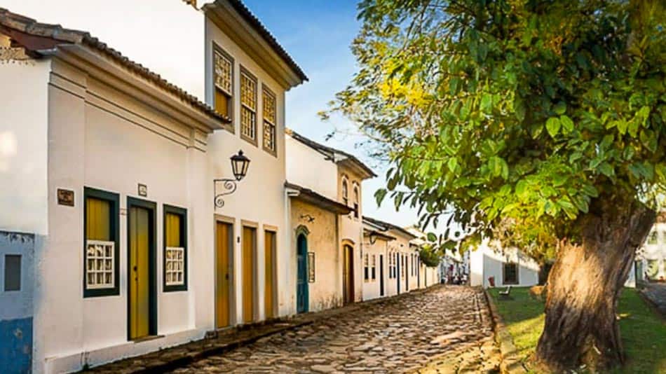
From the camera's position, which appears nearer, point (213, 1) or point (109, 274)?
point (109, 274)

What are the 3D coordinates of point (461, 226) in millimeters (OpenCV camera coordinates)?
(1143, 352, 7012)

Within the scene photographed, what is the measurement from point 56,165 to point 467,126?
5.16 m

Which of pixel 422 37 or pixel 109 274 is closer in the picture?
pixel 422 37

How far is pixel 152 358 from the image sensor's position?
10.8 m

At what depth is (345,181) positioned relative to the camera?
95.5 ft

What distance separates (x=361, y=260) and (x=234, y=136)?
16644mm

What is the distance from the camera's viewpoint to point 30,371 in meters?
8.42

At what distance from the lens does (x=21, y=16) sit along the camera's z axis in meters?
8.95

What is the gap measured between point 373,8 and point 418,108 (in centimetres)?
579

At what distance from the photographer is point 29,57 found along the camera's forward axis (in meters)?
8.81

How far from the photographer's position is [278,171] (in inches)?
758

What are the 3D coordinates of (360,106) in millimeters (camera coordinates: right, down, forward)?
(508, -1474, 14492)

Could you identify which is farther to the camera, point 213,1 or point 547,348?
point 213,1

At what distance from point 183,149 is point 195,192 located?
0.80m

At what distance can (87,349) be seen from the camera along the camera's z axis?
9.77 m

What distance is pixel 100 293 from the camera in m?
10.2

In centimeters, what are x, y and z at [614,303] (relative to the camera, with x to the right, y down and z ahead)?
(330, 137, 924)

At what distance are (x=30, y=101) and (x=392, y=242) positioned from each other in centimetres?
3372

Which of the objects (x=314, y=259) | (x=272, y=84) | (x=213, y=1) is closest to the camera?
(x=213, y=1)

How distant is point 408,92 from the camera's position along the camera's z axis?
12.9m

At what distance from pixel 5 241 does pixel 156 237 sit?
3854 mm

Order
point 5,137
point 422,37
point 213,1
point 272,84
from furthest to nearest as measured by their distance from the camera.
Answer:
point 272,84, point 213,1, point 5,137, point 422,37
